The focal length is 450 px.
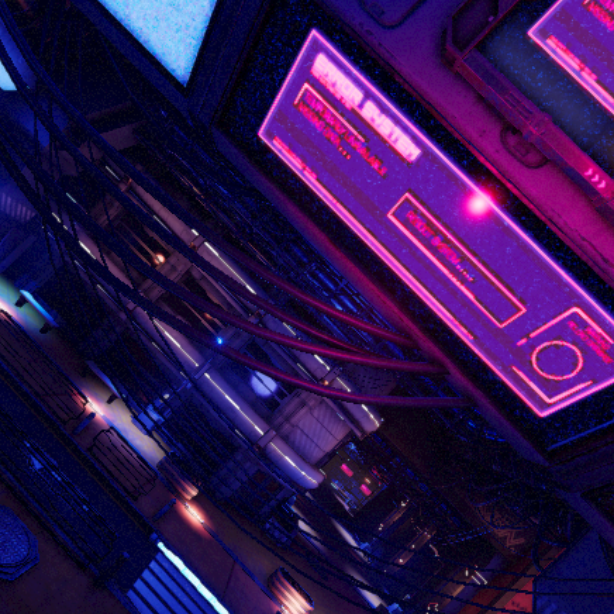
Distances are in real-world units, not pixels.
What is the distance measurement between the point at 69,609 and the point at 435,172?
11309mm

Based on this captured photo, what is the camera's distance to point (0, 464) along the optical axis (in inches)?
449

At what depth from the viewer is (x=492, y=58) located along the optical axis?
3450 mm

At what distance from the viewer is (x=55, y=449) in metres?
14.2

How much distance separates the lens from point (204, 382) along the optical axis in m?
22.5

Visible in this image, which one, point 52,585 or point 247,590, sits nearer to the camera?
point 52,585

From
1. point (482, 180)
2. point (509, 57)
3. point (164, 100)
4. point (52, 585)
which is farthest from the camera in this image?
point (52, 585)

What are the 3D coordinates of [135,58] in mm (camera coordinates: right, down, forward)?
(-1825, -2573, 4995)

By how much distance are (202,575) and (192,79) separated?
15842 mm

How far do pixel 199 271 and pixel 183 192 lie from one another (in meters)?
4.60

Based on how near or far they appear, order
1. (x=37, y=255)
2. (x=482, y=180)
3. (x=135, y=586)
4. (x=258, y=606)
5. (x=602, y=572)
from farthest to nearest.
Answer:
1. (x=37, y=255)
2. (x=258, y=606)
3. (x=135, y=586)
4. (x=602, y=572)
5. (x=482, y=180)

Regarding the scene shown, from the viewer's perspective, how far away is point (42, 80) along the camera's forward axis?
16.4 ft

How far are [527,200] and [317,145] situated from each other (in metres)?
1.84

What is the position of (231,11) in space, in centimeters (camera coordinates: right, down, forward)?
(-67, -249, 418)

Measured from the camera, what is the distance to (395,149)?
13.2 ft

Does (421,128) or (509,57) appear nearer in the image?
(509,57)

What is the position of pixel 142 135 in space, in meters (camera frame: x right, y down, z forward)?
(-7.96, -8.04, 22.32)

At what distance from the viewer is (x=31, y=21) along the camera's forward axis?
742 inches

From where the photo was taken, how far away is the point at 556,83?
3.40 meters

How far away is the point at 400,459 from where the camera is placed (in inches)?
1365

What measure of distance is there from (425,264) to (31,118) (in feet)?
75.3

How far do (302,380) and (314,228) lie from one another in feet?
4.96

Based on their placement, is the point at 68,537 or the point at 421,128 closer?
the point at 421,128
